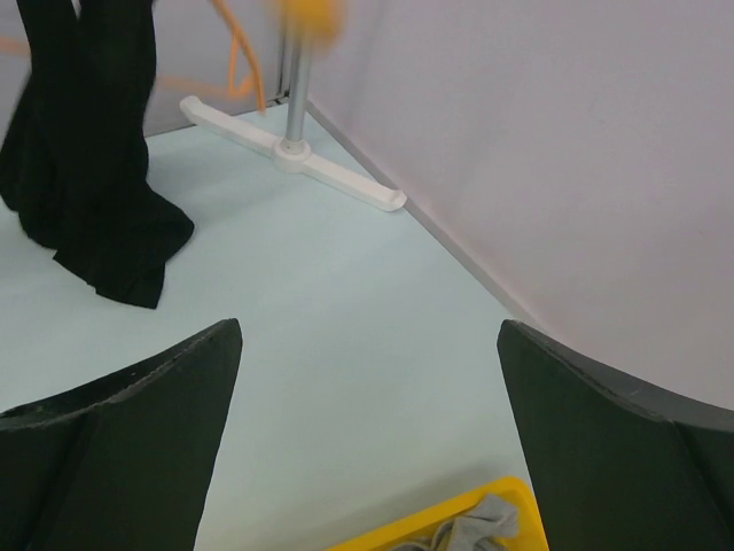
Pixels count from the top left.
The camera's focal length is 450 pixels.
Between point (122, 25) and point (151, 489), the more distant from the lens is point (122, 25).
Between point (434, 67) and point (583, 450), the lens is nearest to point (583, 450).
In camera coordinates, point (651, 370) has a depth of 0.522 m.
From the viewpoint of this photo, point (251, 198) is 0.628 m away.
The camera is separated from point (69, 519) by 0.068 m.
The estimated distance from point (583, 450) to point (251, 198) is 0.596 m.
